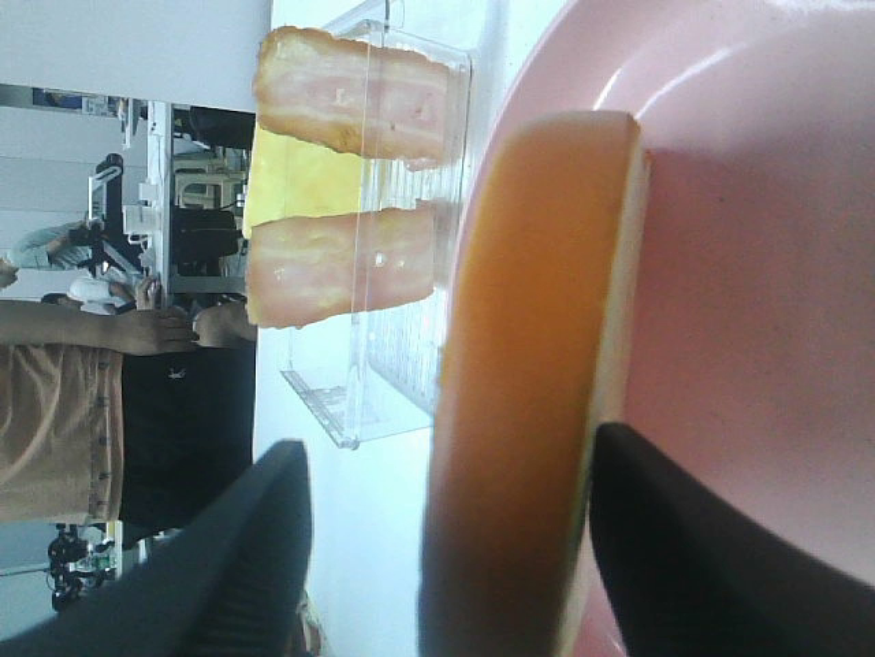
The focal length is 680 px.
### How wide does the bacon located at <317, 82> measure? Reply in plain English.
I'd estimate 1.7 inches.

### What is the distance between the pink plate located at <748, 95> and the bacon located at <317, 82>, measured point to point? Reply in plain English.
Roughly 6.4 inches.

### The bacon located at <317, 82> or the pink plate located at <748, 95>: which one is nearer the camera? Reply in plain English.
The pink plate is in front.

